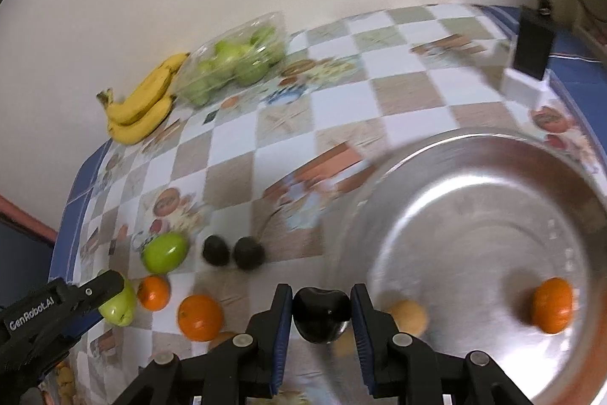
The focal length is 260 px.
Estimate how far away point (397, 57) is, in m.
0.250
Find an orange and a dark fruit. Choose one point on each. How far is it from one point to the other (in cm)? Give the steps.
Orange: at (200, 315), depth ≈ 17.6 cm
Dark fruit: at (247, 254), depth ≈ 19.6 cm
Offset in the image plane ≈ 5.8 cm
Depth offset = 19.6 - 17.6 = 2.0 cm
Distance = sqrt(offset in the image plane^2 + depth offset^2) = sqrt(5.8^2 + 2.0^2) = 6.1 cm
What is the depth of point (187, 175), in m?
0.285
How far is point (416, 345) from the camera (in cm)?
7.4
